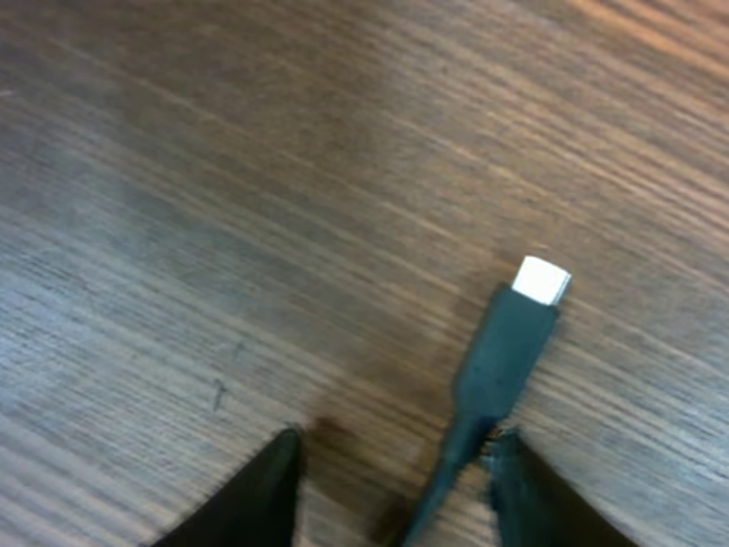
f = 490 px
**Question:** how far away is the point at [330, 297] from the camera in this shot
**Answer:** 9.7 cm

**Question:** Is the separation between the point at [149, 389] and the camera under 14 cm? Yes or no?
**Answer:** yes

**Question:** quick q: the point at [208, 300] under 5.1 cm from the cam? Yes or no?
**Answer:** no

